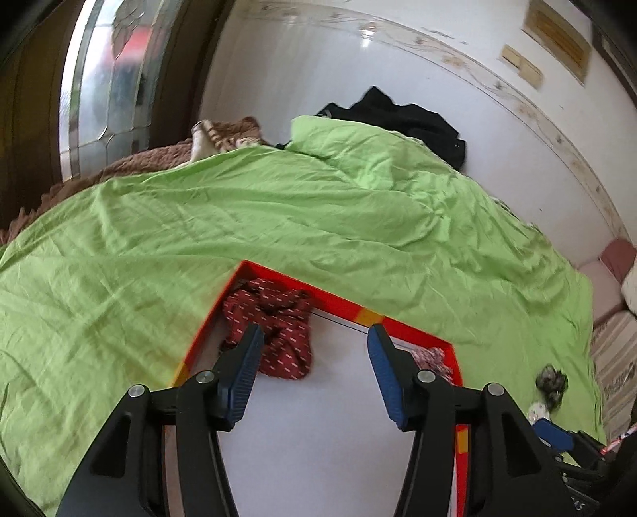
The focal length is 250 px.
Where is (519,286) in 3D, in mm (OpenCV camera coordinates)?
(504, 52, 456)

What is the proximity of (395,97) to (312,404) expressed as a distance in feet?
2.74

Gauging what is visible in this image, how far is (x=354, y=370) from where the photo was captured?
8.37 inches

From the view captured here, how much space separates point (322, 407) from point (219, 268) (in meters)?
0.16

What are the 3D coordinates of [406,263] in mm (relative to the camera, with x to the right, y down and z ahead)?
(156, -5, 409)

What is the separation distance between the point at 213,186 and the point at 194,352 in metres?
0.27

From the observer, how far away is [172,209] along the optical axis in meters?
0.27

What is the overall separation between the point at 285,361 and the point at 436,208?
458 millimetres

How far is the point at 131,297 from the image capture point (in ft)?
0.55

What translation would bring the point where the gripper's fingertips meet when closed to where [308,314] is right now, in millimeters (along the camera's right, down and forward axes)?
(-7, 7, 81)

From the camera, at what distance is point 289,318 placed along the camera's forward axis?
19.5 cm

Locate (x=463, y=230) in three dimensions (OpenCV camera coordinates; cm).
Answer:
(32.0, -7.9, 46.4)

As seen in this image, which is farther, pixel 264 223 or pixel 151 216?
pixel 264 223

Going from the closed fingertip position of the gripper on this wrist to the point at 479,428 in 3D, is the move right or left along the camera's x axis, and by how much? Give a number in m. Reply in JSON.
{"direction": "right", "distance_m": 0.050}

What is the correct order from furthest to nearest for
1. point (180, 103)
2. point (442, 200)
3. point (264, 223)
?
point (180, 103) → point (442, 200) → point (264, 223)

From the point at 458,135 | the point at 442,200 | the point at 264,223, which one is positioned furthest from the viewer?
the point at 458,135

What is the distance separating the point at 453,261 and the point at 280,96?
795 mm

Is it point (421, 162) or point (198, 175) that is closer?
point (198, 175)

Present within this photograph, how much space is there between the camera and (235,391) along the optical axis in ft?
0.22

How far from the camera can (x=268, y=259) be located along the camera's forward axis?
0.902ft

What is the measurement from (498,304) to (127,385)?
61.2 centimetres

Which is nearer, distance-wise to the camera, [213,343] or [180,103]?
[213,343]

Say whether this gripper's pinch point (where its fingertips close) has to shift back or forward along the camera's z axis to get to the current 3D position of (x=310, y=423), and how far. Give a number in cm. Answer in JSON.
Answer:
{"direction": "forward", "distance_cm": 3.0}

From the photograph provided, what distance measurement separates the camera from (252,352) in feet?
0.30

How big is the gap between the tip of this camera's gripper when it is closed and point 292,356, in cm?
5.7

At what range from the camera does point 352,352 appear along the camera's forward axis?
22.7 centimetres

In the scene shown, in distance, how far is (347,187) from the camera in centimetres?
42.3
